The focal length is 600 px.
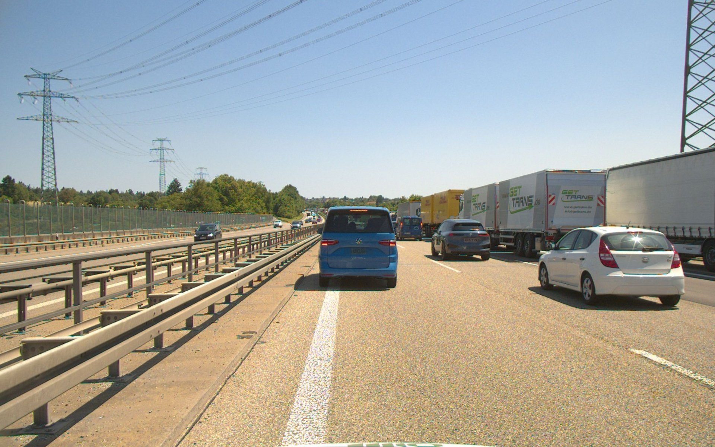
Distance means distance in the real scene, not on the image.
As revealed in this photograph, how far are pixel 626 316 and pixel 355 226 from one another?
615 centimetres

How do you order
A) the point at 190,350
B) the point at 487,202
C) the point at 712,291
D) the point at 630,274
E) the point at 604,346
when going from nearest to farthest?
1. the point at 190,350
2. the point at 604,346
3. the point at 630,274
4. the point at 712,291
5. the point at 487,202

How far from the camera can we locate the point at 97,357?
4.19 metres

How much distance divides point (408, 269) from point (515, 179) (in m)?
11.4

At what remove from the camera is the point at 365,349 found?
24.3ft

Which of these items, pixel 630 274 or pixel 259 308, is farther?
pixel 630 274

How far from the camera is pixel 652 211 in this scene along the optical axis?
78.9 feet

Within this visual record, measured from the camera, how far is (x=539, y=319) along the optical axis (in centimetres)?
985

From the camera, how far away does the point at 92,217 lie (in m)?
56.4

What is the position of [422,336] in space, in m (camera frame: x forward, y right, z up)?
(8.24, 0.80, -1.53)

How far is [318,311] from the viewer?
34.5 feet

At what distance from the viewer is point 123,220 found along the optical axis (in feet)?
211

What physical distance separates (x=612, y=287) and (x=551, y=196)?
14.4m

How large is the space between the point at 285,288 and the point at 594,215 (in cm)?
1637

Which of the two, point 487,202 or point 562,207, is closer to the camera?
point 562,207

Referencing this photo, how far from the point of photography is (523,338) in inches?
318

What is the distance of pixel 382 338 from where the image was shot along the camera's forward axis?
319 inches

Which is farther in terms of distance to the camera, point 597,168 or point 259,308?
point 597,168

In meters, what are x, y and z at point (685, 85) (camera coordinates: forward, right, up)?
(67.50, 36.10, 14.41)

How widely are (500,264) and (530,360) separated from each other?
16180 mm

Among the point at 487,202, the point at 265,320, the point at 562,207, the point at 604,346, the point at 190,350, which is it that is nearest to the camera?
the point at 190,350

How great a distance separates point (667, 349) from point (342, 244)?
7.62m

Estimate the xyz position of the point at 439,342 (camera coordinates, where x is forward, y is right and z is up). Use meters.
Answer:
(7.90, 1.00, -1.53)
